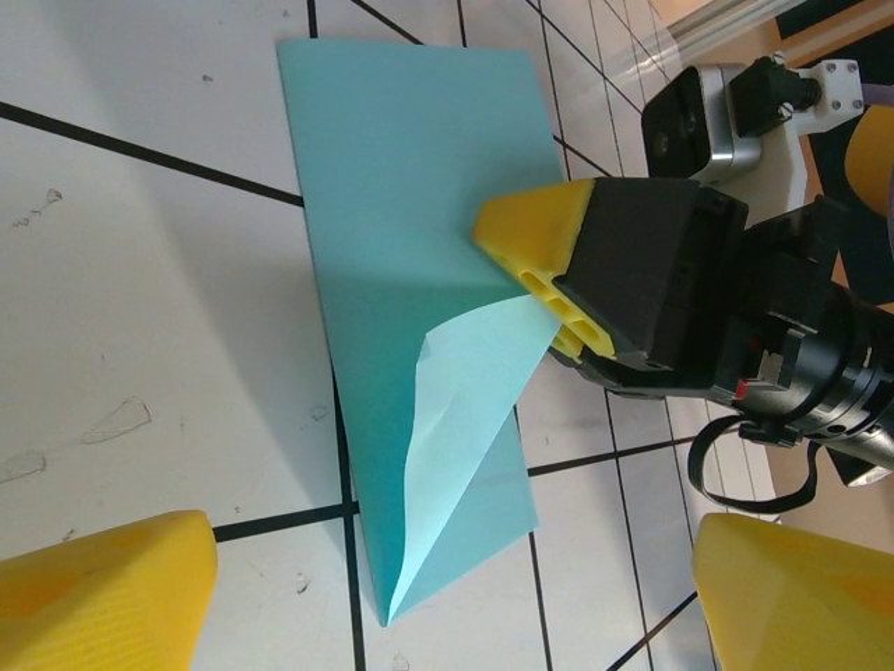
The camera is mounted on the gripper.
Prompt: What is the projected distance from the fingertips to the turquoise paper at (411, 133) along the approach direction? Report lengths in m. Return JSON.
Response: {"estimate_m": 0.146}

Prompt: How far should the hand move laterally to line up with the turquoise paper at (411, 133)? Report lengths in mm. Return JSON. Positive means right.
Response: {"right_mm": -14}

